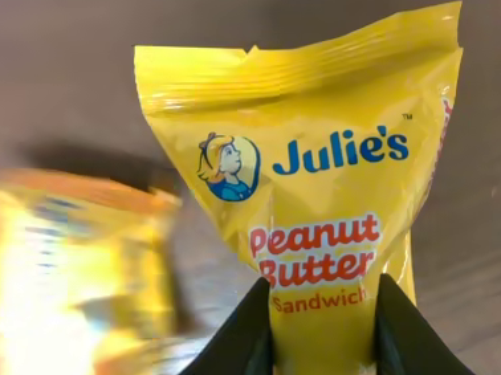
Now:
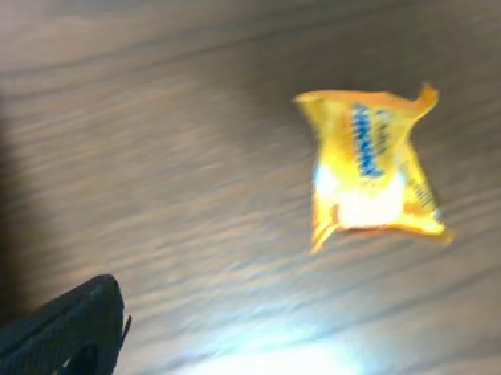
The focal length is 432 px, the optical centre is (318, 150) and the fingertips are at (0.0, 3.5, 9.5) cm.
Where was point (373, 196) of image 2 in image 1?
[50, 352]
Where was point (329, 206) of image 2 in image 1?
out of view
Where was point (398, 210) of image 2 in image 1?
[83, 374]
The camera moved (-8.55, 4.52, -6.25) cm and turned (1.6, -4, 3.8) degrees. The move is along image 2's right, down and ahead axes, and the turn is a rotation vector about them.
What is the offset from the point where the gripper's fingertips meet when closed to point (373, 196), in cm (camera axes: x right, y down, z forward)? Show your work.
Same point in image 1: (50, 352)
Lens distortion: small
Corrected for the turn = (50, 352) rotated by (-1.6, 4, -3.8) degrees = (101, 375)
Disparity in x = 101 − 373 = -272 px
Pixels from centre = 101 − 318 = -217 px
Depth = (focal length × move right − pixels from centre × move ahead) / disparity = (432 × (-8.55) − (-217) × (-6.25)) / (-272) = (-3693.6 − 1356.25) / (-272) = -5049.85 / (-272) = 18.6 cm
Right of the camera = (x − centre x) × depth / focal length = (373 − 318) × 18.6 / 432 = 2.4 cm
Down from the camera = (y − centre y) × depth / focal length = (196 − 150) × 18.6 / 432 = 2.0 cm
From the fingertips = (right, down, depth) − fingertips = (2.4, 2.0, 18.6) − (0.0, 3.5, 9.5) = (2.4, -1.5, 9.1) cm
Between the fingers? no
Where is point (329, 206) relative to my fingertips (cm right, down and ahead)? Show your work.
Same point in image 1: out of view, so can't triangulate
Depth ≈ 18.8 cm
Right of the camera = (x − centre x) × depth / focal length = (329 − 318) × 18.8 / 432 = 0.5 cm
Down from the camera = (y − centre y) × depth / focal length = (206 − 150) × 18.8 / 432 = 2.4 cm
From the fingertips = (right, down, depth) − fingertips = (0.5, 2.4, 18.8) − (0.0, 3.5, 9.5) = (0.5, -1.1, 9.3) cm
Between the fingers? no
